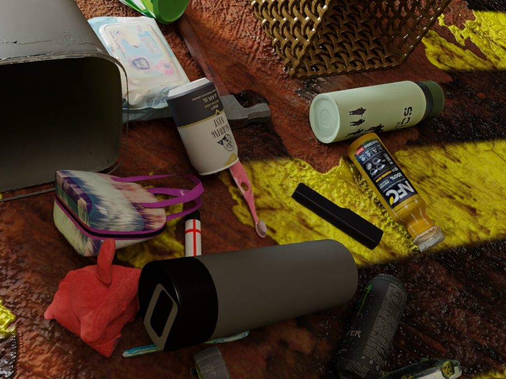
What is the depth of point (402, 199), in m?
0.678
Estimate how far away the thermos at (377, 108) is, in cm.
77.9
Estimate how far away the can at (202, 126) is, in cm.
62.8
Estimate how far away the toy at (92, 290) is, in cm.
47.5
